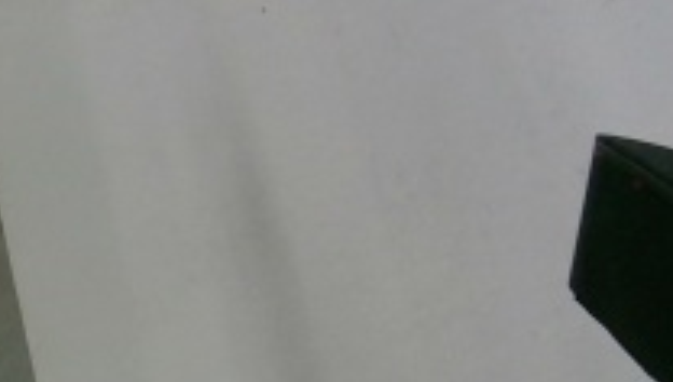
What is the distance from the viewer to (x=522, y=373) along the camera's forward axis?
0.251 metres

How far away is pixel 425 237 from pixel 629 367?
0.244 ft

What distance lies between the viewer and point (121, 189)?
246 millimetres

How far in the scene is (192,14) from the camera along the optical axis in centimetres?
25.9

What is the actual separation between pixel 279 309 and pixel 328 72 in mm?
86

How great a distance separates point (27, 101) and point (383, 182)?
0.134m

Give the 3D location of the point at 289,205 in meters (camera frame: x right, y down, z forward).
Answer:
(-0.017, 0.005, 0.252)

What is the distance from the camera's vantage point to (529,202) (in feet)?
0.853

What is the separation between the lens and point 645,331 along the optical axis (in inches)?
3.74

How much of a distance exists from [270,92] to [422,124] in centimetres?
5.5

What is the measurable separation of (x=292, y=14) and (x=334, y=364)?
12.6cm

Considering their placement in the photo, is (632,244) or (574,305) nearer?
(632,244)

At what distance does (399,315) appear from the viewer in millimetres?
250

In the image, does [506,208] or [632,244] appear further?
[506,208]

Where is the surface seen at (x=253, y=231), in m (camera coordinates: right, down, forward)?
(-0.029, 0.014, 0.249)

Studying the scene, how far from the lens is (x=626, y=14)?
27.5 centimetres

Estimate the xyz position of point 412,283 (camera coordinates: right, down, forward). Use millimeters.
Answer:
(24, 31, 252)

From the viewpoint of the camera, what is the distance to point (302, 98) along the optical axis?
0.258 m

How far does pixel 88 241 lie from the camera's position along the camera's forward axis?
0.242 meters

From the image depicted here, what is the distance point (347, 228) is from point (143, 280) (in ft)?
0.241

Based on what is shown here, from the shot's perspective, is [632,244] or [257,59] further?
[257,59]
